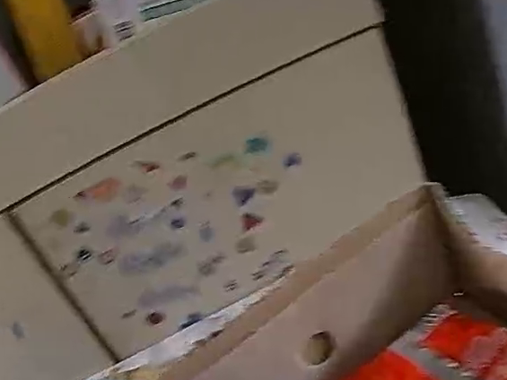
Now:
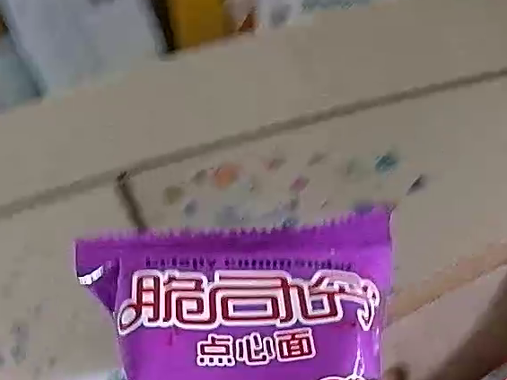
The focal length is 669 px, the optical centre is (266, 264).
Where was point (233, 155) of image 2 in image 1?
[108, 169]
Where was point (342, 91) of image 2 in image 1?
[198, 88]
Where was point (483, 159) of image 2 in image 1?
[350, 123]
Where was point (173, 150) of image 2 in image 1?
[52, 176]
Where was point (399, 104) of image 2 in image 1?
[255, 88]
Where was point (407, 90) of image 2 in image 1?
[260, 73]
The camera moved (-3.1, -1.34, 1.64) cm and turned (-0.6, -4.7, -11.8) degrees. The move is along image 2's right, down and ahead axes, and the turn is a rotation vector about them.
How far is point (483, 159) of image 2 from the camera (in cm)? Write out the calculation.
In image 1: (350, 123)
Lens distortion: too large to triangulate
Estimated depth ~ 42.0 cm
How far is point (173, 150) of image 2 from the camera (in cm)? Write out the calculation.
In image 1: (52, 176)
Lens distortion: too large to triangulate
Estimated depth ~ 40.0 cm
